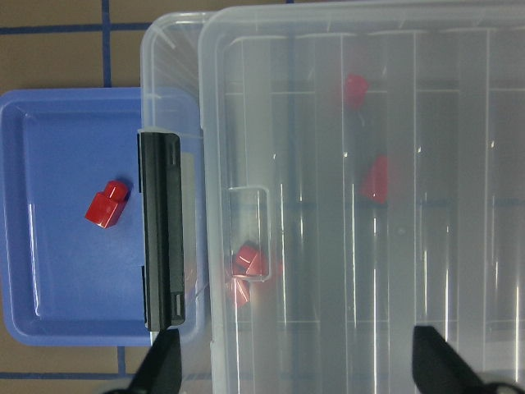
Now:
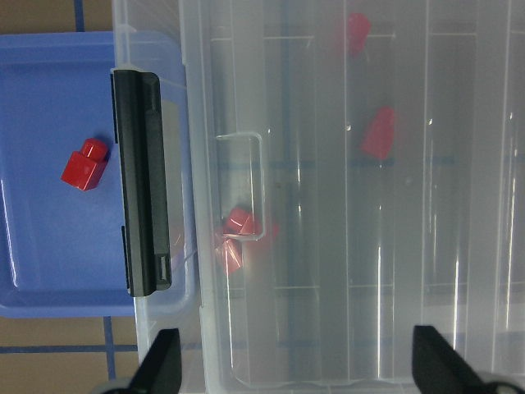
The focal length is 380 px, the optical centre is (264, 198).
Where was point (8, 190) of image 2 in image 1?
[35, 226]
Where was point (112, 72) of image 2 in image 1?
[139, 133]
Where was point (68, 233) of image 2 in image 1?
[88, 266]
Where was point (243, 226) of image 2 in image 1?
[251, 263]
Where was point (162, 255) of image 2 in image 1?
[178, 293]
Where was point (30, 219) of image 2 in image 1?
[54, 253]
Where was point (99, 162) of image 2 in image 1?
[120, 202]
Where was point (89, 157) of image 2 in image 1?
[110, 197]
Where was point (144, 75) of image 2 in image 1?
[167, 136]
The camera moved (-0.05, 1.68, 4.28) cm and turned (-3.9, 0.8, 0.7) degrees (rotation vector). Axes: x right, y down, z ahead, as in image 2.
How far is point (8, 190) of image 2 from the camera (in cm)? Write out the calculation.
Same point in image 1: (35, 226)
Lens distortion: small
Without the rotation = (35, 226) rotated by (3.9, -0.8, -0.7) degrees = (29, 203)
Shift in x = 29 − 8 = 21 px
Pixels from centre = 29 − 264 = -235 px
Depth = (focal length × move right − pixels from centre × move ahead) ÷ shift = (380 × (-0.05) − (-235) × 4.28) ÷ 21 = (-19 − (-1005.8)) ÷ 21 = 986.8 ÷ 21 = 47.0 cm
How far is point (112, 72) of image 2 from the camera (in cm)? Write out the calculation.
Same point in image 1: (139, 133)
Lens distortion: small
Without the rotation = (139, 133) rotated by (3.9, -0.8, -0.7) degrees = (130, 107)
Shift in y = 107 − 72 = 35 px
Pixels from centre = 107 − 198 = -91 px
Depth = (focal length × move down − pixels from centre × move ahead) ÷ shift = (380 × 1.68 − (-91) × 4.28) ÷ 35 = (638.4 − (-389.48)) ÷ 35 = 1027.88 ÷ 35 = 29.4 cm
